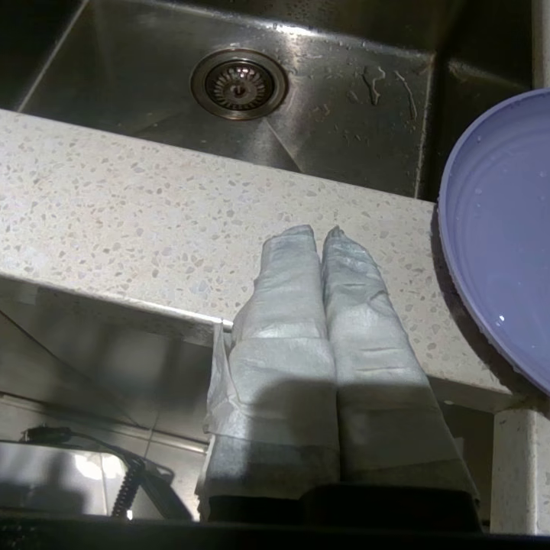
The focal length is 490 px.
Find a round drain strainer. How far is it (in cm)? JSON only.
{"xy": [237, 77], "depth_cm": 58.7}
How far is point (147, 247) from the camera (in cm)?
24.9
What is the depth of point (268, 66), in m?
0.59
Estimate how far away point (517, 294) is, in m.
0.24
